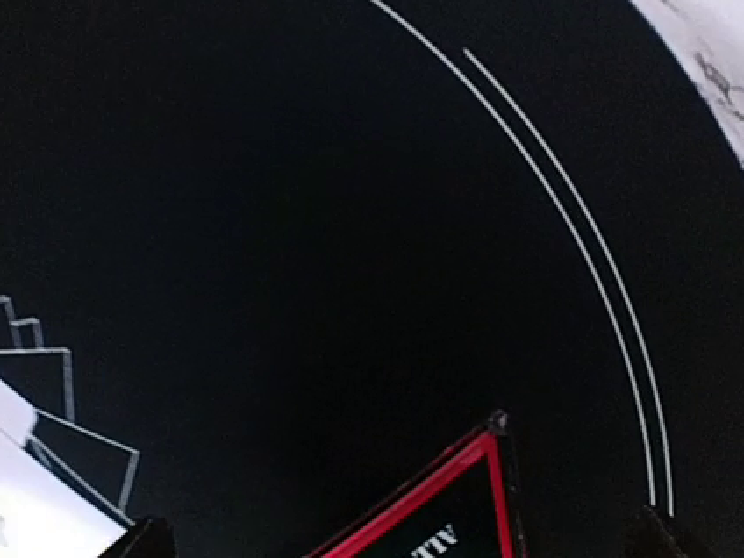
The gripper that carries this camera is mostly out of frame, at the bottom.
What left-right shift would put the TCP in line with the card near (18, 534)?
9.6 cm left
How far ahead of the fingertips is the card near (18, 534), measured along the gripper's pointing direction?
1.5 cm
